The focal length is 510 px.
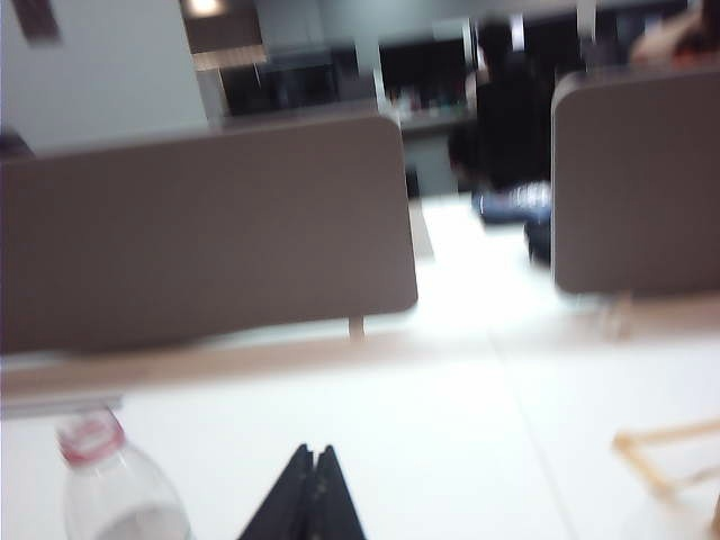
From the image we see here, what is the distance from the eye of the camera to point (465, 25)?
4.01 meters

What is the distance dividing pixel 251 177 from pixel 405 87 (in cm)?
330.5

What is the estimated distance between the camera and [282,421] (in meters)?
0.62

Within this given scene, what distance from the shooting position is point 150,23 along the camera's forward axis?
86.36 inches

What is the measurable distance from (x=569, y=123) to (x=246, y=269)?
482 millimetres

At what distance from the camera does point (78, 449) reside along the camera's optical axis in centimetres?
28.5

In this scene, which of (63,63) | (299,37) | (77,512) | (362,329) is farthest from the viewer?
(299,37)

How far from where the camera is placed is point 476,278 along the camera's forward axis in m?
0.93

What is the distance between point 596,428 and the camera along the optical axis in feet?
1.77

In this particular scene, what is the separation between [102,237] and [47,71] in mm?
1914

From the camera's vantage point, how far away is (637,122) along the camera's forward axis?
2.134 ft

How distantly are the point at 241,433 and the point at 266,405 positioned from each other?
0.174 ft

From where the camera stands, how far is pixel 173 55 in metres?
2.26

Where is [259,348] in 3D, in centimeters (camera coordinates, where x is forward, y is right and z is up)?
(79.3, -16.6, -12.4)

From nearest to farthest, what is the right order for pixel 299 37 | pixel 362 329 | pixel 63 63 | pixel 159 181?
pixel 159 181, pixel 362 329, pixel 63 63, pixel 299 37

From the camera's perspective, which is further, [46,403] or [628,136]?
[46,403]

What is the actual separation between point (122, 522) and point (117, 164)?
1.694 feet

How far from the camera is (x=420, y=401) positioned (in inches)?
24.42

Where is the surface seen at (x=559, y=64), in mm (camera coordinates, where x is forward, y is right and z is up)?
(3598, 1352, 1426)

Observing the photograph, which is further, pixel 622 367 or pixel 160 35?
pixel 160 35

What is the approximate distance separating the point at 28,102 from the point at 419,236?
1.98 meters

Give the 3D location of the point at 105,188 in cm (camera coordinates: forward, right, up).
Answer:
(69.7, -35.4, 10.8)

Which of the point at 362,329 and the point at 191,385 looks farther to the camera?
the point at 362,329
